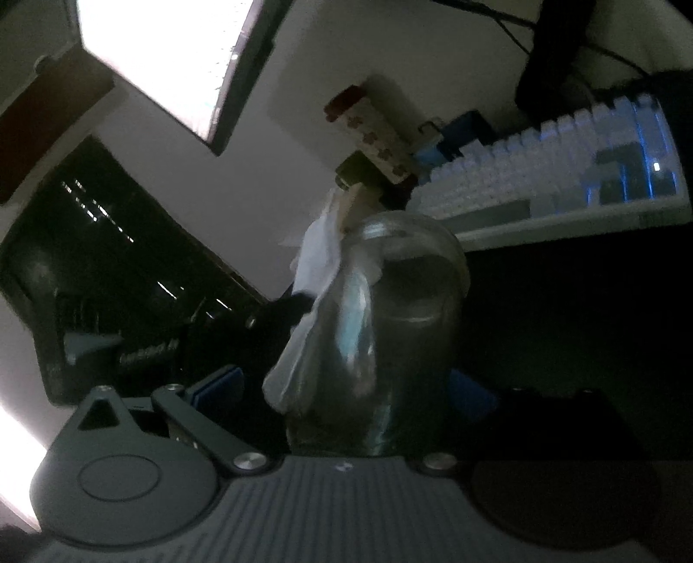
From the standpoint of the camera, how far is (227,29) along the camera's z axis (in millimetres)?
196

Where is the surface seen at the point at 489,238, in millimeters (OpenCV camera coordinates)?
(109, -40, 225)

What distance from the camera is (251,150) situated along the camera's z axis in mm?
817

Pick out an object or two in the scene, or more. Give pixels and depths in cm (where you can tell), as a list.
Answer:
- clear round jar (390, 328)
- dark counter (564, 324): 14.3 cm

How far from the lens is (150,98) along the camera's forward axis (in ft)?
1.13

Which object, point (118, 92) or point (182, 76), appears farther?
point (118, 92)

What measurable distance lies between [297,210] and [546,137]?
2.557 ft

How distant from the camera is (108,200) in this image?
1068 mm

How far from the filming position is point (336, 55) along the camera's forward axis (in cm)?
45.0

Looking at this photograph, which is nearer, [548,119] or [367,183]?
[548,119]

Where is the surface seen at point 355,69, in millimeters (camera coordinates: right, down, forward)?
(18, -377, 458)

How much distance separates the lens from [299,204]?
2.931 feet

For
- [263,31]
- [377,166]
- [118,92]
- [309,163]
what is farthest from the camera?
[118,92]

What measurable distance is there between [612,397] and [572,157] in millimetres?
173

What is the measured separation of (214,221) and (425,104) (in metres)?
0.99

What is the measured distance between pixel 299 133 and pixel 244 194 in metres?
0.39

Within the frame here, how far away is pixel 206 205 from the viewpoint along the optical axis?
1.14m

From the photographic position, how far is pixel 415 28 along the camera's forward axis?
33.2cm
